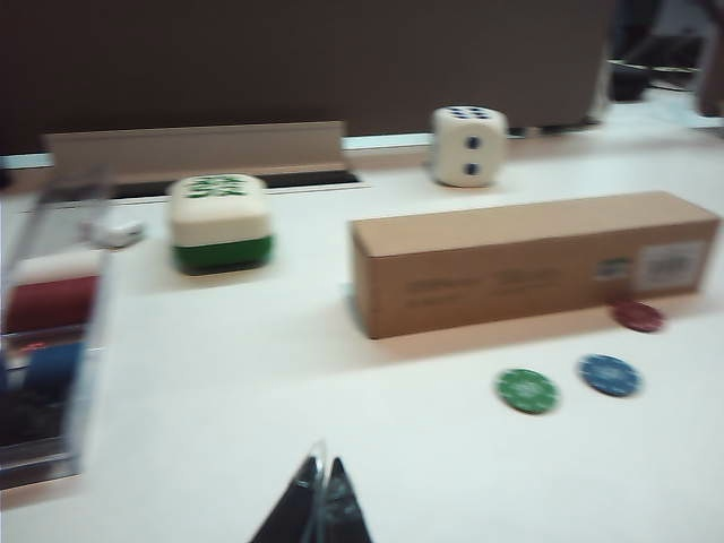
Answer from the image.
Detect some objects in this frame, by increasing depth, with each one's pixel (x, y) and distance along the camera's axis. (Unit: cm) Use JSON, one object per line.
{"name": "blue poker chip", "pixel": [51, 371], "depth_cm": 28.8}
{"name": "green poker chip", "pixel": [525, 390], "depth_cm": 32.5}
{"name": "blue poker chip", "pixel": [606, 375], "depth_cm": 34.0}
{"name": "brown cardboard box", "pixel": [416, 273], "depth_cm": 35.4}
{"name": "clear plastic case", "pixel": [52, 284], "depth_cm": 36.2}
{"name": "red poker chip", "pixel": [636, 316], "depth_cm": 39.9}
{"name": "white dice", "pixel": [468, 146], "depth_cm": 61.4}

